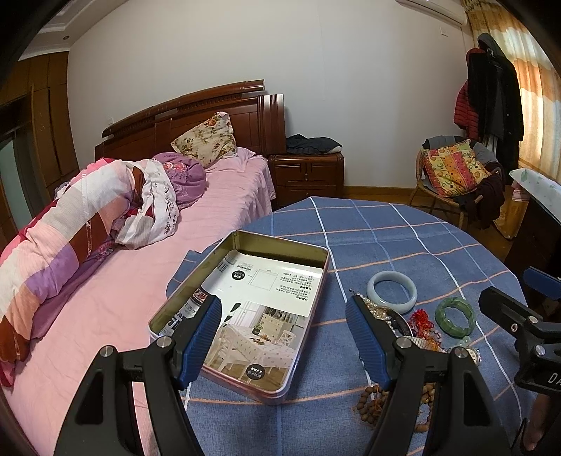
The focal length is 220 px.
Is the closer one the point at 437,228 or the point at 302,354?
the point at 302,354

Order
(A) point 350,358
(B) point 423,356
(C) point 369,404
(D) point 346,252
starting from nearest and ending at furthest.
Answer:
(B) point 423,356 < (C) point 369,404 < (A) point 350,358 < (D) point 346,252

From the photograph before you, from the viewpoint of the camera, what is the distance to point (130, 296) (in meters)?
0.465

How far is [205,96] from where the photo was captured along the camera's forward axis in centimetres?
133.9

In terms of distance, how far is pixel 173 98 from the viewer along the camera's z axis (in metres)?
1.433

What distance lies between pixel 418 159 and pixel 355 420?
1451 millimetres

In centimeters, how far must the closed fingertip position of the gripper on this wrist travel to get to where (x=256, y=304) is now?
14.4

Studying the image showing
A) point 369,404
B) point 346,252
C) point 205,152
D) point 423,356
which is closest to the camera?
point 423,356

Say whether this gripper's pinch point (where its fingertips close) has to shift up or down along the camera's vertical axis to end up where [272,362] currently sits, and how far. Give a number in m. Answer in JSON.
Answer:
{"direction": "down", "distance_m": 0.089}

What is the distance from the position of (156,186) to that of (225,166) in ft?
1.966

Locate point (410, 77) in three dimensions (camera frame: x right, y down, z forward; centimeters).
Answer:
(114.1, -147.1, 124.0)

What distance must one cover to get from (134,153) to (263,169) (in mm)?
1297

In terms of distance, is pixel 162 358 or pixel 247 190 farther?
pixel 247 190

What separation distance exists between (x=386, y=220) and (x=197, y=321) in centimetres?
41.4

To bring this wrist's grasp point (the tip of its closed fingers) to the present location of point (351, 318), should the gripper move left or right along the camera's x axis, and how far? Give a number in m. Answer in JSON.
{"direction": "right", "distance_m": 0.036}

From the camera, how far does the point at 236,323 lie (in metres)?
0.238

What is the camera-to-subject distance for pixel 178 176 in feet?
2.867

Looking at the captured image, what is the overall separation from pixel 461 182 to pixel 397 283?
115.2cm

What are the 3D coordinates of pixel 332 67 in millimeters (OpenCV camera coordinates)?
(412, -1438, 1307)

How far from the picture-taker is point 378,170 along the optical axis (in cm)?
180.5

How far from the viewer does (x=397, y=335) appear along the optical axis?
7.82 inches

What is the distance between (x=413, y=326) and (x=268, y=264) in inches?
8.73

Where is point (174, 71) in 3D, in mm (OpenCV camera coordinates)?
(-960, -1519, 1283)

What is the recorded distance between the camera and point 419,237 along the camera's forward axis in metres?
0.353

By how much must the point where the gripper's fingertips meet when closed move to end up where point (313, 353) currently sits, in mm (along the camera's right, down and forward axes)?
(34, 84, 78)

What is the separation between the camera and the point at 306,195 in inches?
61.58

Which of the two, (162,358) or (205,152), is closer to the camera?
(162,358)
